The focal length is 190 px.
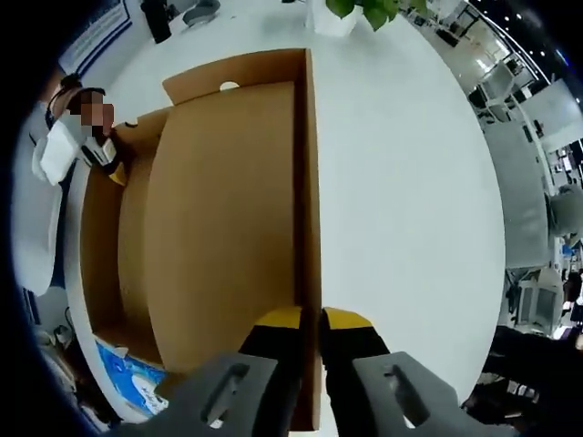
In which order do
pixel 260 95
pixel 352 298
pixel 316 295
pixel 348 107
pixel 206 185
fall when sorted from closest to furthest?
pixel 316 295 → pixel 206 185 → pixel 260 95 → pixel 352 298 → pixel 348 107

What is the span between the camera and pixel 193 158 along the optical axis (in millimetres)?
145

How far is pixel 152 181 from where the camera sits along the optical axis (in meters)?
0.140

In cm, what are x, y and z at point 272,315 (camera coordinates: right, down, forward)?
(-1.6, 5.0, 9.2)

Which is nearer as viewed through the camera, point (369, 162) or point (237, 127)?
point (237, 127)

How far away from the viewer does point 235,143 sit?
14.9 centimetres

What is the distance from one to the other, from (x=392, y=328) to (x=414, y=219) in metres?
0.181

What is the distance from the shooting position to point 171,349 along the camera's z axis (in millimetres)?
114

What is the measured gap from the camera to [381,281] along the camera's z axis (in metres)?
0.256

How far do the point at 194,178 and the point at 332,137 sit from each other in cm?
21.6

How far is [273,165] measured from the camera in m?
0.146

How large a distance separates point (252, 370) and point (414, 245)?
0.297 meters

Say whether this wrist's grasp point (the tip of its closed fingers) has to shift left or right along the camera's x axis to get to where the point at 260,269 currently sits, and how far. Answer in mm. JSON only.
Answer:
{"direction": "left", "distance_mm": 41}

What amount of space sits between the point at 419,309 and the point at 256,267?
29.2cm

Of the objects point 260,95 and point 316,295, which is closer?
point 316,295

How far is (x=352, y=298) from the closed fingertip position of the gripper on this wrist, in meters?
0.144

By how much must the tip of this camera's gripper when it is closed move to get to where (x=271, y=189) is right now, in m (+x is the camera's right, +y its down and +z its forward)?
(-0.034, -0.079, 0.014)

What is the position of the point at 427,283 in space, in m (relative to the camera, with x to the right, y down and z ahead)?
(0.216, 0.107, 0.268)

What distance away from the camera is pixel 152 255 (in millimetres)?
129

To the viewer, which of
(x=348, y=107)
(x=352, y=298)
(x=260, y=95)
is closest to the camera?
(x=260, y=95)

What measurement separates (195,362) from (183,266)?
8.8cm

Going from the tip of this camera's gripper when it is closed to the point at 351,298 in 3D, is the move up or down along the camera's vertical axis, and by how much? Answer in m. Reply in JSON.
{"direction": "down", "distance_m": 0.051}

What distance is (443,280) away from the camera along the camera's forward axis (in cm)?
27.4

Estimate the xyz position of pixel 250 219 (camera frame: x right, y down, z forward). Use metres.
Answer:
(-0.038, -0.001, 0.138)

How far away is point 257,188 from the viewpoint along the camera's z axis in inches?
5.60

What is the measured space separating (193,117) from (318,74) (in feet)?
0.898
